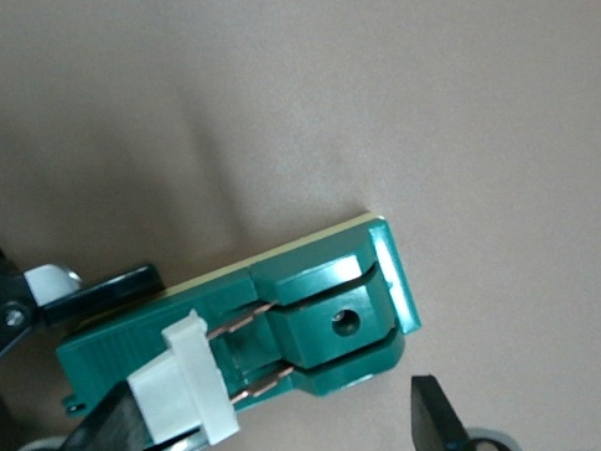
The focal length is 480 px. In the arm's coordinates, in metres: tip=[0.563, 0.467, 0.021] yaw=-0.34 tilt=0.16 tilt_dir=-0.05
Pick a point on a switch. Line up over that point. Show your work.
Switch: at (284, 335)
Going straight down, the gripper lands at: (278, 398)
Error right in the picture ≈ 0.000 m
Error up in the picture ≈ 0.026 m
Picture right, in the arm's axes = (cos(yaw), sin(yaw)) = (cos(-0.34), sin(-0.34)) = (0.943, -0.333)
Picture up, in the arm's axes = (-sin(yaw), cos(yaw)) = (0.333, 0.943)
Move = error right × picture right + error up × picture up = 0.000 × (0.943, -0.333) + 0.026 × (0.333, 0.943) = (0.009, 0.025) m
Target = tip + move = (0.563, 0.467) + (0.009, 0.025) = (0.572, 0.492) m
Distance to move = √(0.009² + 0.025²) = 0.027 m
Already lined up (within 0.02 m)? 0.027 ≥ 0.02, so no
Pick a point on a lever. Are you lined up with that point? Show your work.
Lever: at (190, 377)
Going straight down, the gripper lands at: (278, 398)
Error right in the picture ≈ -0.028 m
Error up in the picture ≈ 0.017 m
Picture right, in the arm's axes = (cos(yaw), sin(yaw)) = (cos(-0.34), sin(-0.34)) = (0.943, -0.333)
Picture up, in the arm's axes = (-sin(yaw), cos(yaw)) = (0.333, 0.943)
Move = error right × picture right + error up × picture up = -0.028 × (0.943, -0.333) + 0.017 × (0.333, 0.943) = (-0.021, 0.025) m
Target = tip + move = (0.563, 0.467) + (-0.021, 0.025) = (0.542, 0.492) m
Distance to move = √((-0.021)² + 0.025²) = 0.033 m
Lined up (within 0.02 m)? 0.033 ≥ 0.02, so no
